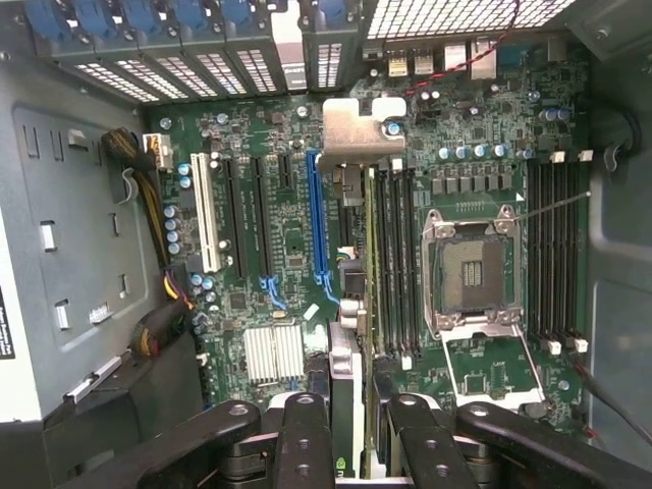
Operator: depth from camera for the green motherboard at column 285, row 233
Robot: 0.303 m.
Operator: Distance of the green motherboard at column 285, row 233 relative to the spot at column 19, row 363?
Robot: 0.179 m.
Operator: Tell me how far into the scene the spot at column 572, row 235 sits, measured from the camera.
Robot: 0.303 m.
Operator: How far from the camera would you say the spot at column 484, row 336 is?
Robot: 0.310 m.
